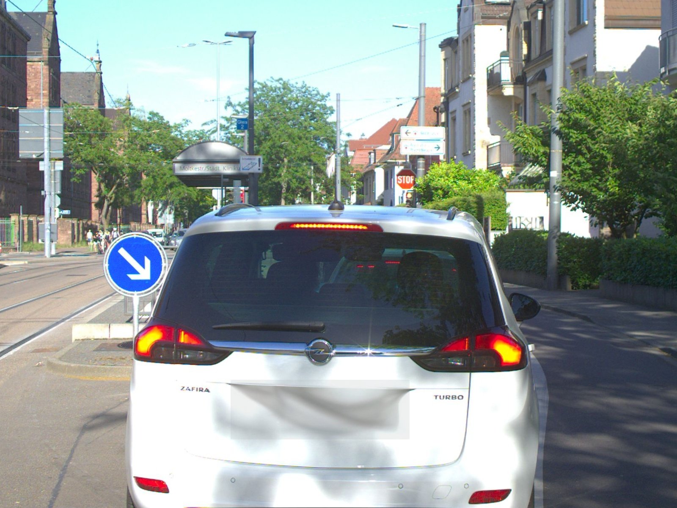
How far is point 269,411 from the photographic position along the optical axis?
5.98 meters

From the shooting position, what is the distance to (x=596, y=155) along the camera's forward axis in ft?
121

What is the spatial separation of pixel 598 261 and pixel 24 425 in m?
24.5

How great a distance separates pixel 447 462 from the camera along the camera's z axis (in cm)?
580

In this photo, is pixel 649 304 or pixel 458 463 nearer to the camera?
pixel 458 463

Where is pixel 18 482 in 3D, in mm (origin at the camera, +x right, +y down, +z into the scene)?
(-1911, 1356, 8639)

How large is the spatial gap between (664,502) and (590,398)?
5.20m

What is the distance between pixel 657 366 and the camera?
1694cm

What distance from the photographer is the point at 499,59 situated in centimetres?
6691

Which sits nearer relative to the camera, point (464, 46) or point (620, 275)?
point (620, 275)

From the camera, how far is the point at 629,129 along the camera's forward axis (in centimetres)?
3083

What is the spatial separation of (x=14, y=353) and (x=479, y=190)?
40.6 metres

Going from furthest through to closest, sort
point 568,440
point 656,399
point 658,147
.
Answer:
point 658,147, point 656,399, point 568,440

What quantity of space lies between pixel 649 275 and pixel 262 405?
2350 cm

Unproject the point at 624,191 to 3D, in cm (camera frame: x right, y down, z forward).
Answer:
(670, -145, 3410)

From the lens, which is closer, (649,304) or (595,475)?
(595,475)

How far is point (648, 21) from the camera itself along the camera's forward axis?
49.7 metres

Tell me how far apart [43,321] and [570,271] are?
49.8 feet

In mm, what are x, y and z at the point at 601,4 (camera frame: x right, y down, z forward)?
(9254, -8735, 51269)

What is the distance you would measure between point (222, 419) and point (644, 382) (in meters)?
10.0

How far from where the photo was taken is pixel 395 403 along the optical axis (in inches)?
228

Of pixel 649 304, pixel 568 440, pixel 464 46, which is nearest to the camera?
pixel 568 440

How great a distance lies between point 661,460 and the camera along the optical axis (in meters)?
10.2
